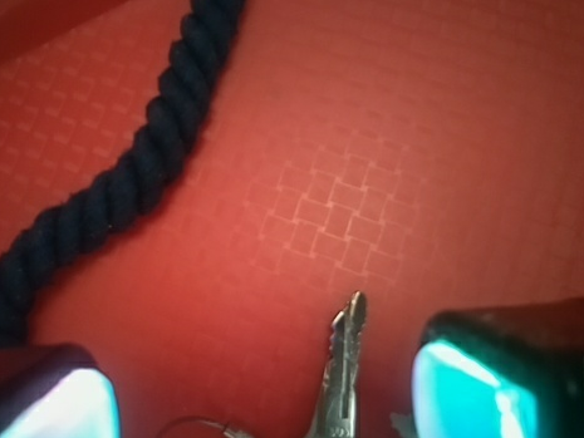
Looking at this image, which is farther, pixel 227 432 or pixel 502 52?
pixel 502 52

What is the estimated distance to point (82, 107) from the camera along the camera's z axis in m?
0.138

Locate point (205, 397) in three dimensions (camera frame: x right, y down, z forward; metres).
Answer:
(-0.026, 0.053, 0.120)

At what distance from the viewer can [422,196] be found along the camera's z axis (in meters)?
0.130

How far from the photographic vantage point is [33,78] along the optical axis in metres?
0.140

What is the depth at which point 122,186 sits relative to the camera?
0.386 ft

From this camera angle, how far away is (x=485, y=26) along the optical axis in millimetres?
140

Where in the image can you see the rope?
[135, 176]

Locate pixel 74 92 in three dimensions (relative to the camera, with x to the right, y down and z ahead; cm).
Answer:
(-7.5, -4.4, 13.9)

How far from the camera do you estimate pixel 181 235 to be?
0.129 metres

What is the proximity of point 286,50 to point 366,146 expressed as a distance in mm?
42

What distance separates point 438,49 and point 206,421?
0.139 meters

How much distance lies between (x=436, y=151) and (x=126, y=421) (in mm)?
127

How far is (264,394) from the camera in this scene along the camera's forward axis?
0.394 ft

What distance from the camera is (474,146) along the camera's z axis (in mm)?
133

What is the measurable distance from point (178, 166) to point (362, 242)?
0.201ft
